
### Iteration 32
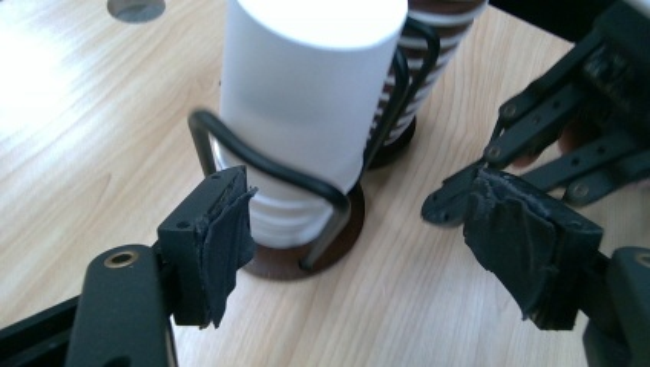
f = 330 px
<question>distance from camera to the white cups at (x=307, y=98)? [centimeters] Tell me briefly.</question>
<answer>Somewhere near 11.1 centimeters.</answer>
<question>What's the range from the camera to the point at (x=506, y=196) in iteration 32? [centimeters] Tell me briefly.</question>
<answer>Looks like 8.4 centimeters.</answer>

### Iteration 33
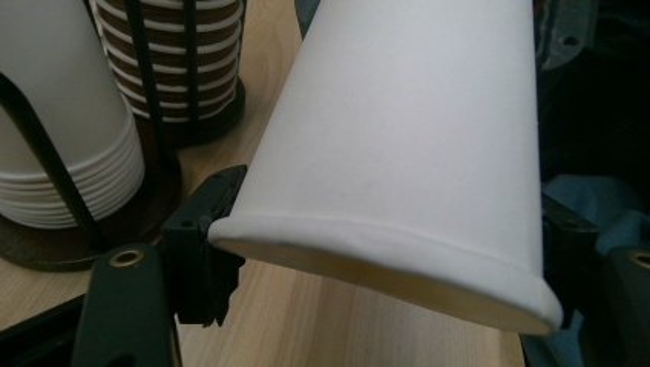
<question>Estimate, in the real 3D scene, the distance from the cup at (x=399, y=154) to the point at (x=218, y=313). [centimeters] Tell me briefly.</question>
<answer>They're about 5.5 centimeters apart.</answer>
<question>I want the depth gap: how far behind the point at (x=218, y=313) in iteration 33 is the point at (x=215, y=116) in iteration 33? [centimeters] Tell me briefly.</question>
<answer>It's 17.1 centimeters deeper.</answer>
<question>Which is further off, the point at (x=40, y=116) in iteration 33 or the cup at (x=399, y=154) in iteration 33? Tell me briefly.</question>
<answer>The point at (x=40, y=116) in iteration 33 is the more distant one.</answer>
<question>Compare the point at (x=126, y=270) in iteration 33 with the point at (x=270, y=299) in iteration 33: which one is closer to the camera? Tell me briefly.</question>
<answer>The point at (x=126, y=270) in iteration 33 is closer to the camera.</answer>
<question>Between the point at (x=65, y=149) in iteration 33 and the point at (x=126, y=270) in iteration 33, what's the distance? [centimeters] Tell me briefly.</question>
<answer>It's about 11.4 centimeters.</answer>
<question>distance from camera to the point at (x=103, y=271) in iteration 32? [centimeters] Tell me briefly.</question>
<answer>Depth: 6.3 centimeters.</answer>
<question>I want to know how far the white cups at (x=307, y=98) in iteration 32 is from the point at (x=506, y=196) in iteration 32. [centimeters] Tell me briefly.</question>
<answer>About 6.7 centimeters apart.</answer>
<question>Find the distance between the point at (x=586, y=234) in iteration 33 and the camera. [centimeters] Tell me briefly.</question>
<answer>About 6.8 centimeters from the camera.</answer>
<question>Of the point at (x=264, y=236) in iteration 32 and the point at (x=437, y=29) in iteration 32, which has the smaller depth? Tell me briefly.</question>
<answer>The point at (x=437, y=29) in iteration 32 is closest.</answer>
